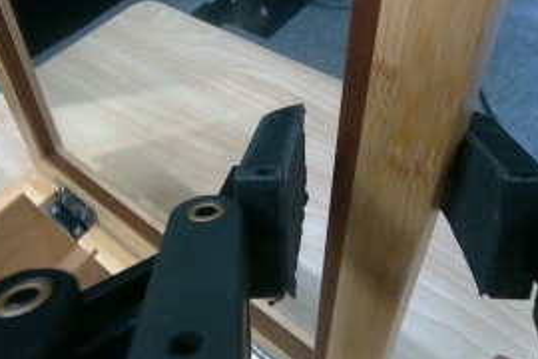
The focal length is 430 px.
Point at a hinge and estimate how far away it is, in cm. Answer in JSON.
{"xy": [70, 212], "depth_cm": 23.3}
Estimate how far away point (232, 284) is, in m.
0.05
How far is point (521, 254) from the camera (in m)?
0.08
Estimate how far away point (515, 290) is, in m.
0.08
